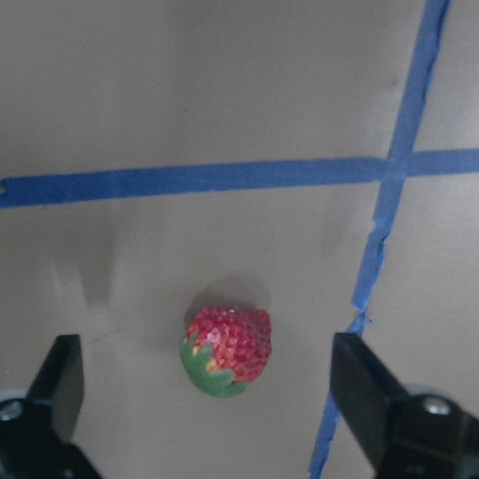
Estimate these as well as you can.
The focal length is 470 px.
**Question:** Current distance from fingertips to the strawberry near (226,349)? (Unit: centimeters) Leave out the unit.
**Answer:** 0.7

